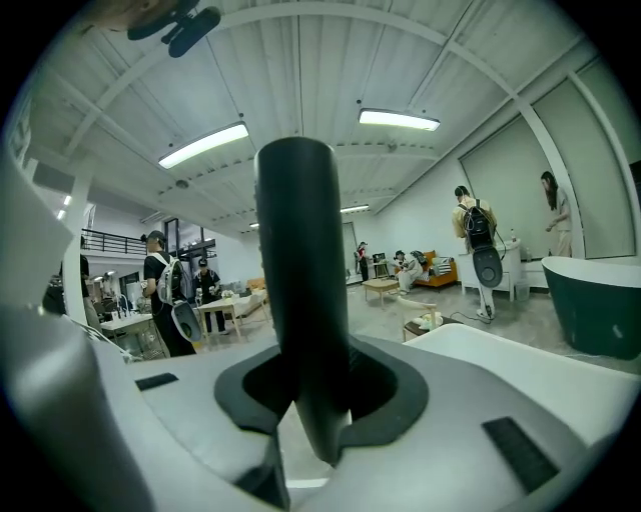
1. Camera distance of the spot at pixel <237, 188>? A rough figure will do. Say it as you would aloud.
two hundred seventy-four centimetres
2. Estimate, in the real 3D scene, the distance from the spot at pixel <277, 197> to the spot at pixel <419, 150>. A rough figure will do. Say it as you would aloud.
three hundred fifty-four centimetres
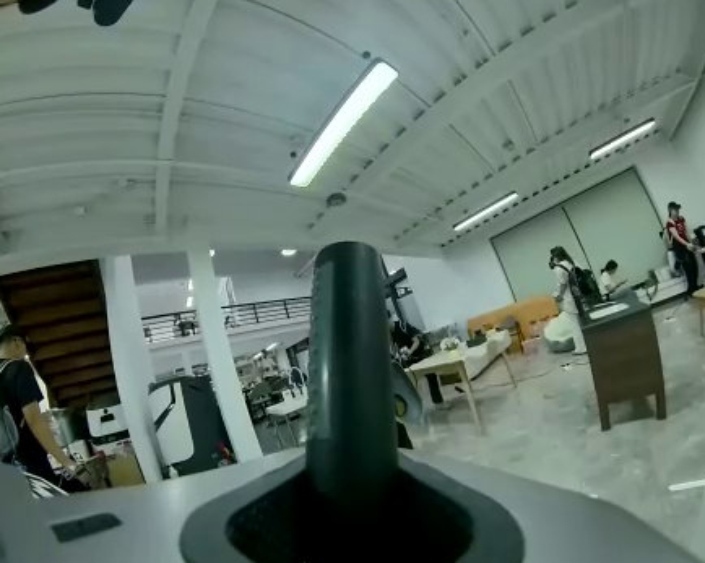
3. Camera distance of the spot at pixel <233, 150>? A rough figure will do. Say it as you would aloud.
one hundred eighty-eight centimetres
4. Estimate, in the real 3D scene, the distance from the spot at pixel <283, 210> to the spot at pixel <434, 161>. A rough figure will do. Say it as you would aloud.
one hundred ninety centimetres
